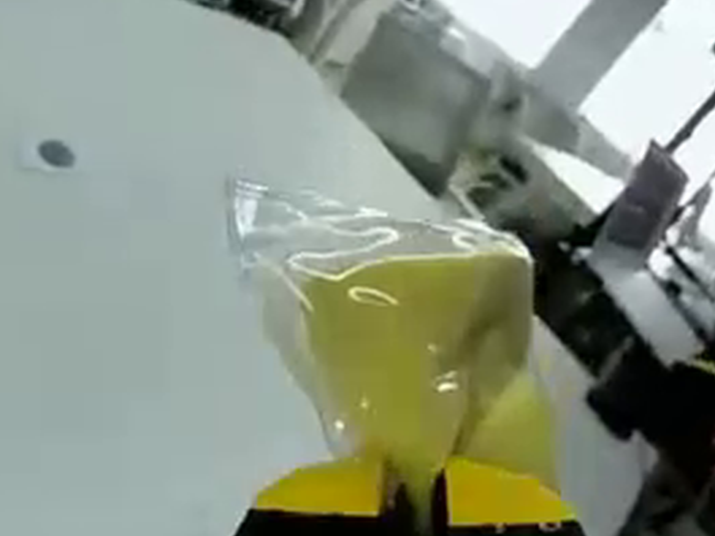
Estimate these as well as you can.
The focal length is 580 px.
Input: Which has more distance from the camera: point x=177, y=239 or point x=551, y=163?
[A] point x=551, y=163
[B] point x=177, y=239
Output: [A]
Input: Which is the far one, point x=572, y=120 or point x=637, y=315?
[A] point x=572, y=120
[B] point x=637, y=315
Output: [A]
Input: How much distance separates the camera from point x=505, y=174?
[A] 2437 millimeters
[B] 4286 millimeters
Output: [A]
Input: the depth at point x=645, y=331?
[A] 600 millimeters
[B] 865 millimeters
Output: [B]
